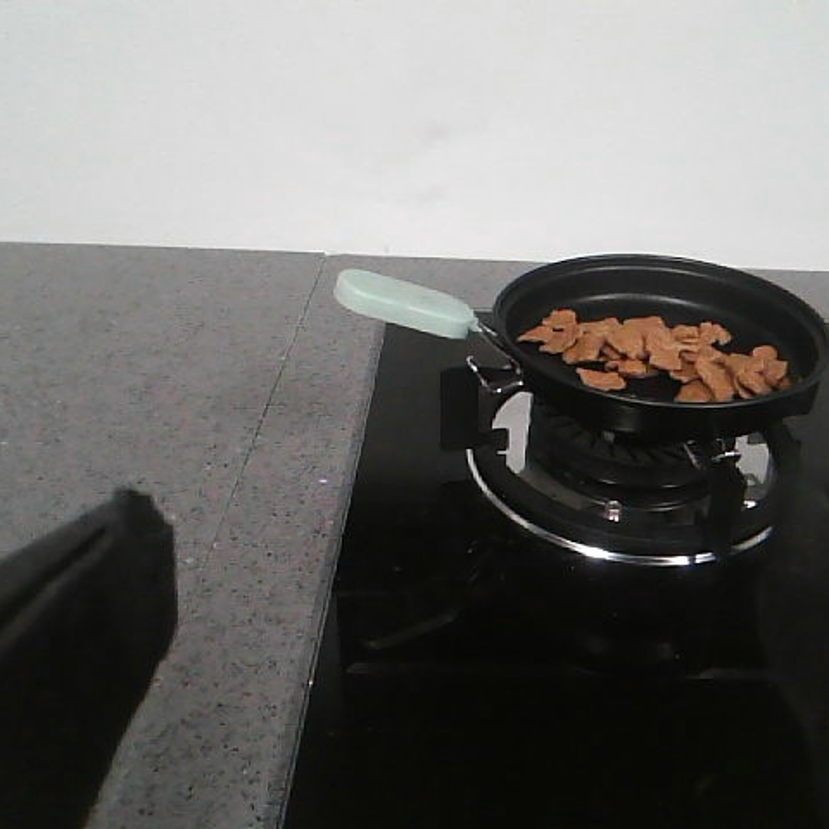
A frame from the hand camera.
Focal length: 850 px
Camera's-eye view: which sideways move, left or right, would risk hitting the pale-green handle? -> left
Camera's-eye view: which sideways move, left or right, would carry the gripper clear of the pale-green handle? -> right
